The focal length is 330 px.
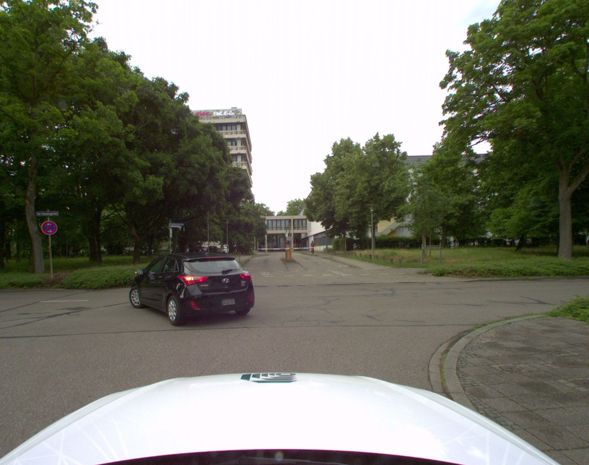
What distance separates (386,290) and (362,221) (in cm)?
2317

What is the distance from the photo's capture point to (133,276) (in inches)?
552

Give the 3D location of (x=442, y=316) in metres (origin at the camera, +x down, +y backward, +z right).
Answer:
(1.79, -7.43, 3.12)

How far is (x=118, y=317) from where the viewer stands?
7311mm

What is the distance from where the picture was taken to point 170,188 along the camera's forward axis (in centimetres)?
1927

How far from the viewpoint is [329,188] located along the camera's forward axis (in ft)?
139

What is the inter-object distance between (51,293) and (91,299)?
3955mm

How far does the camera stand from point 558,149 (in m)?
16.9

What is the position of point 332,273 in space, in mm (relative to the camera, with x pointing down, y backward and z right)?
(2190, -18328, 1983)

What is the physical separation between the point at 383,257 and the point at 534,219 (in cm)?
1044

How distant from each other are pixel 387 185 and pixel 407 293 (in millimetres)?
23010

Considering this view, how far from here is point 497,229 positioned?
89.4ft

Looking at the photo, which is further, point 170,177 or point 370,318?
point 170,177

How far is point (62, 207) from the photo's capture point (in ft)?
62.2

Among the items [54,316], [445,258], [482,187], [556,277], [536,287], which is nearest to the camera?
[54,316]

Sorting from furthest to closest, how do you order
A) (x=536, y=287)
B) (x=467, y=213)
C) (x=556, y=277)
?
(x=467, y=213) > (x=556, y=277) > (x=536, y=287)

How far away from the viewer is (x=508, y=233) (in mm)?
25333

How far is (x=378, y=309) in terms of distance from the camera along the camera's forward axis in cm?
809

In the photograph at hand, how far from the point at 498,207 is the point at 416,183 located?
1008cm

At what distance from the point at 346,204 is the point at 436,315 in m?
27.6

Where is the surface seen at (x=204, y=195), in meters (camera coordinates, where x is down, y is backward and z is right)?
(-2.26, -20.14, -5.59)

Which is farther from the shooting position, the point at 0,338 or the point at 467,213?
the point at 467,213

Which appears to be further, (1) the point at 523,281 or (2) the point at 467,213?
(2) the point at 467,213
